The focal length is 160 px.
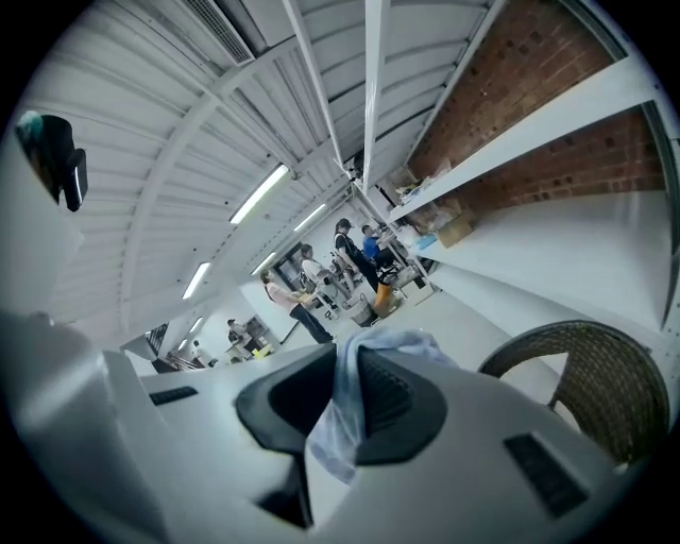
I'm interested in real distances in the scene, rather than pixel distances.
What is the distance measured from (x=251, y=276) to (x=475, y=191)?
19.520 feet

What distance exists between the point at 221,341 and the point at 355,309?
4.83 meters

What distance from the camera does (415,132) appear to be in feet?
3.17

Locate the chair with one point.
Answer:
(595,372)

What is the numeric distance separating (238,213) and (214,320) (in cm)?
419.2

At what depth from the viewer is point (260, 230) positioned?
384.8 cm

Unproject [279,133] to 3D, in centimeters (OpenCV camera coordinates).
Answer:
(-93.2, -189.3, 175.6)

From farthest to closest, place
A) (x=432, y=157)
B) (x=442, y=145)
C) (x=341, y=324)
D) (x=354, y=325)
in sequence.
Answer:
(x=341, y=324) → (x=354, y=325) → (x=432, y=157) → (x=442, y=145)

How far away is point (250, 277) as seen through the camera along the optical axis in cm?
496.2

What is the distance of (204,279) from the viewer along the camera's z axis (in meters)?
2.97

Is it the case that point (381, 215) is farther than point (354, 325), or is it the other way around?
point (354, 325)

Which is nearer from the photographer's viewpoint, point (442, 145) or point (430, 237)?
point (442, 145)

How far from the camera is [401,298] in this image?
2268 mm

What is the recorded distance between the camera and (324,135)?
238.6cm

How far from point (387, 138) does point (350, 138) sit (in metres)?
0.66

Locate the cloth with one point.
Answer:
(383,342)

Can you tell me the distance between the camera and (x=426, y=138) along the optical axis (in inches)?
42.19

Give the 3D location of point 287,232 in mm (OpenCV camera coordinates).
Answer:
(-1870, -1146, 4836)

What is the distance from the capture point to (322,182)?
13.269 ft
